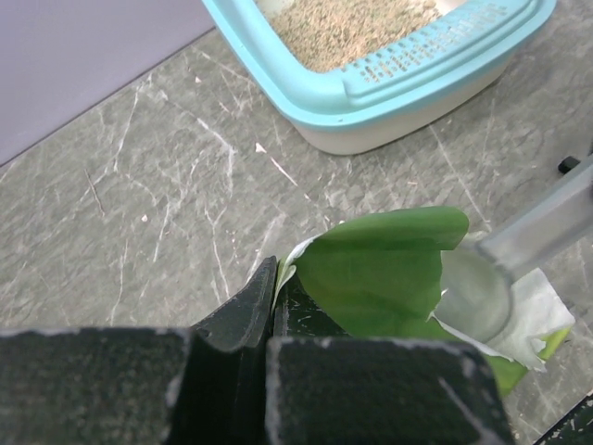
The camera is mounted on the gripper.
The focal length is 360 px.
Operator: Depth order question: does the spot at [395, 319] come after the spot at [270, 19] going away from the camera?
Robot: No
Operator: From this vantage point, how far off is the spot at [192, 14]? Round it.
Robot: The spot at [192, 14] lies at roughly 25 in from the camera.
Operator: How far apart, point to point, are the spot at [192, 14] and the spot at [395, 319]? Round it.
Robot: The estimated distance from the spot at [395, 319] to the spot at [192, 14] is 26 in.
